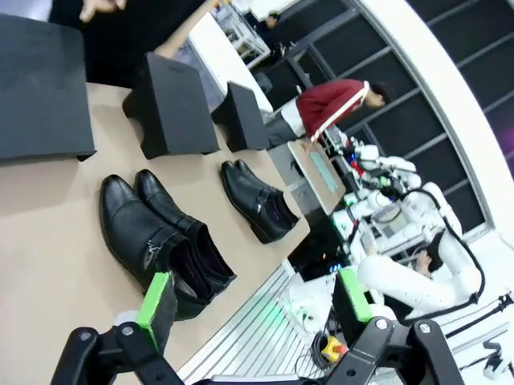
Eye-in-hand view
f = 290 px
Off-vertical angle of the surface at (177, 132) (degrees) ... 76°
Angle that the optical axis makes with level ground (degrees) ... 25°
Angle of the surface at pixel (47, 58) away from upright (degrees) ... 76°
